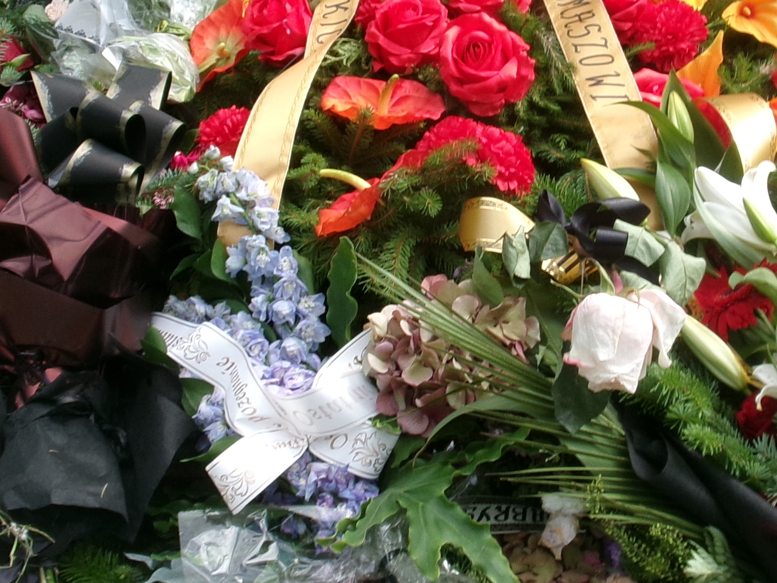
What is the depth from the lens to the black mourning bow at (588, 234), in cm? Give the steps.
Edge pixels: (536, 210), (646, 216)
True size parallel to the image plane ≈ 12.0 cm
Size in the image = √((646 - 536)² + (216 - 210)²) = 110 px
Focal length ≈ 1680 px
Depth = focal length × true size / size in the image = 1680 × 12.0 / 110 = 183.3 cm
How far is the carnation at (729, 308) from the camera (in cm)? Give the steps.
Edge pixels: (701, 279), (755, 322)
True size parallel to the image plane ≈ 7.6 cm
Size in the image = √((755 - 701)² + (322 - 279)²) = 69 px
Depth = focal length × true size / size in the image = 1680 × 7.6 / 69 = 185.0 cm
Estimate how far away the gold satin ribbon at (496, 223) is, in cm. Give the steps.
Edge pixels: (459, 223), (533, 223)
True size parallel to the image plane ≈ 9.0 cm
Size in the image = 533 - 459 = 74 px
Depth = focal length × true size / size in the image = 1680 × 9.0 / 74 = 204.3 cm
